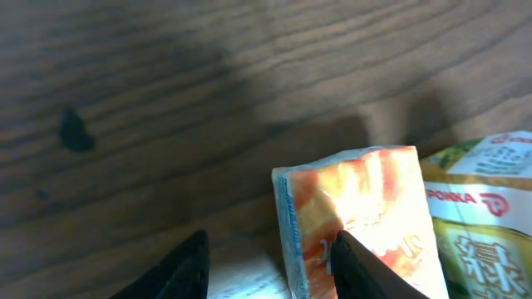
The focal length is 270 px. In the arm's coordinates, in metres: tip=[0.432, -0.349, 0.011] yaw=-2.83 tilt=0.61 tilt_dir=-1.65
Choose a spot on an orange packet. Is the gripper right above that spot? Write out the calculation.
Orange packet: pixel (365, 199)
Where the gripper would land: (255, 235)
Gap right in the picture ≈ 0.032 m
Gap up in the picture ≈ 0.017 m
Picture right, in the arm's axes = (cos(yaw), sin(yaw)) = (cos(-2.83), sin(-2.83)) = (-0.952, -0.307)
Picture up, in the arm's axes = (-sin(yaw), cos(yaw)) = (0.307, -0.952)
Move = gap right × picture right + gap up × picture up = 0.032 × (-0.952, -0.307) + 0.017 × (0.307, -0.952) = (-0.025, -0.026) m
Goal = tip + move = (0.432, -0.349) + (-0.025, -0.026) = (0.407, -0.375) m
Length of the move = √((-0.025)² + (-0.026)²) = 0.036 m
Lined up (within 0.02 m)? 0.036 ≥ 0.02, so no
